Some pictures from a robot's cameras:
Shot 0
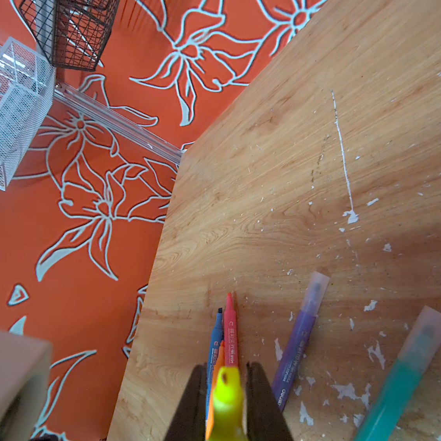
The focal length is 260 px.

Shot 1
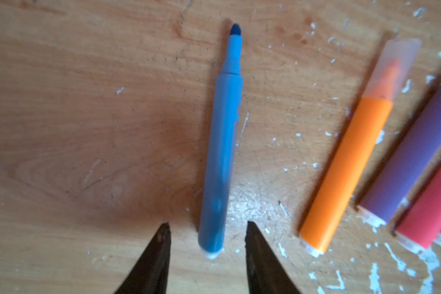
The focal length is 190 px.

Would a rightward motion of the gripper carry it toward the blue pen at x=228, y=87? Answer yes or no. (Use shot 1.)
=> Yes
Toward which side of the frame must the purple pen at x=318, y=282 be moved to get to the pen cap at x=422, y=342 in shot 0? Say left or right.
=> right
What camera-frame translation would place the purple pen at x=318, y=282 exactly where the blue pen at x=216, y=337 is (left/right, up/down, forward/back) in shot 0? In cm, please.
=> left by 9.6, down by 8.6, forward by 9.8
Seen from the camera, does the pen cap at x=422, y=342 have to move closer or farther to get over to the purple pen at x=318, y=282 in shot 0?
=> farther
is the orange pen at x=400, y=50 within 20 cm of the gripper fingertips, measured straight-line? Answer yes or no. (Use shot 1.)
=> Yes
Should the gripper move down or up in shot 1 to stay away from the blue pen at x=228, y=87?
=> down
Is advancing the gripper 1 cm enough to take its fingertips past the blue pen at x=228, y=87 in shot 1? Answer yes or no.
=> No
